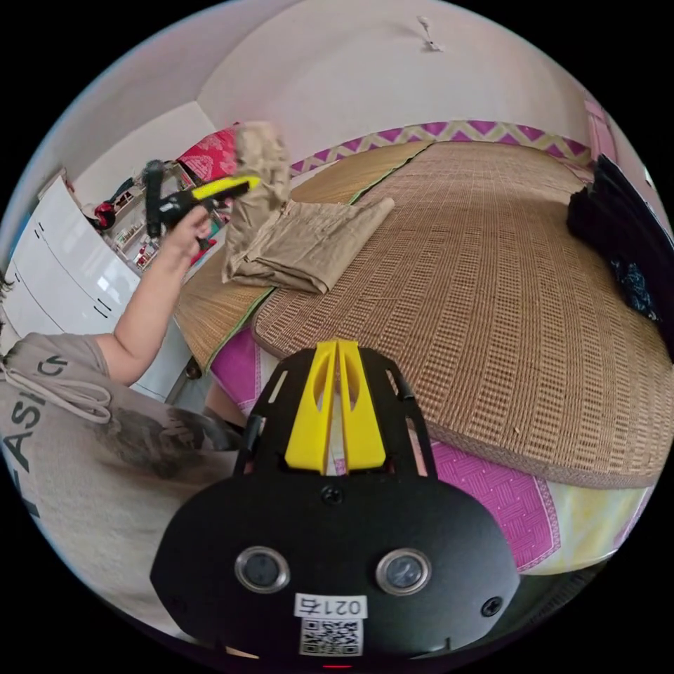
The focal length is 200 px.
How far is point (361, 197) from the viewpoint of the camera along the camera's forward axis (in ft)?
2.843

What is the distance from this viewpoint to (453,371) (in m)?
0.323

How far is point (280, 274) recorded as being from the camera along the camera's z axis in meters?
0.661
